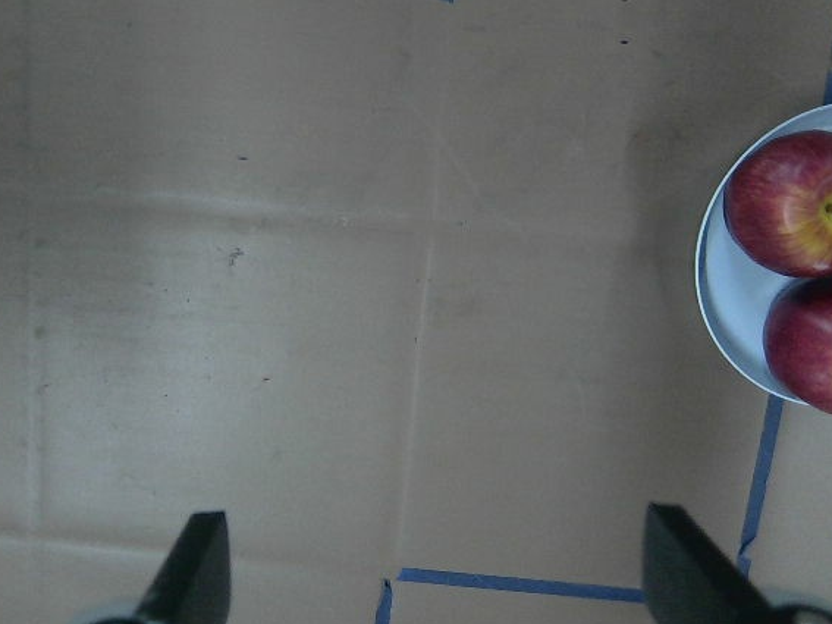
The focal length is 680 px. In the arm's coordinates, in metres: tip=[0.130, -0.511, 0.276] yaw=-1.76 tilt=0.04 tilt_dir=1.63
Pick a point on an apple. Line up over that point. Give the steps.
Apple: at (787, 191)
Going straight down, the gripper lands at: (417, 327)
Gap right in the image ~ 0.189 m
Gap up in the image ~ 0.081 m
Image right, in the arm's axes = (cos(yaw), sin(yaw)) = (cos(-1.76), sin(-1.76)) = (-0.188, -0.982)
Image up, in the arm's axes = (-sin(yaw), cos(yaw)) = (0.982, -0.188)
Move = gap right * image right + gap up * image up = 0.189 * (-0.188, -0.982) + 0.081 * (0.982, -0.188) = (0.044, -0.201) m
New position = tip + move = (0.130, -0.511) + (0.044, -0.201) = (0.174, -0.712) m
Distance to move = sqrt(0.044**2 + (-0.201)**2) = 0.206 m
Lined up already (within 0.02 m)? 0.206 >= 0.02, so no
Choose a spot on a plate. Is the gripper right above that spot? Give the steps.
Plate: at (735, 289)
Going straight down, the gripper lands at: (417, 327)
Gap right in the image ~ 0.194 m
Gap up in the image ~ 0.023 m
Image right, in the arm's axes = (cos(yaw), sin(yaw)) = (cos(-1.76), sin(-1.76)) = (-0.188, -0.982)
Image up, in the arm's axes = (-sin(yaw), cos(yaw)) = (0.982, -0.188)
Move = gap right * image right + gap up * image up = 0.194 * (-0.188, -0.982) + 0.023 * (0.982, -0.188) = (-0.014, -0.195) m
New position = tip + move = (0.130, -0.511) + (-0.014, -0.195) = (0.116, -0.706) m
Distance to move = sqrt((-0.014)**2 + (-0.195)**2) = 0.196 m
Lined up (within 0.02 m)? 0.196 >= 0.02, so no
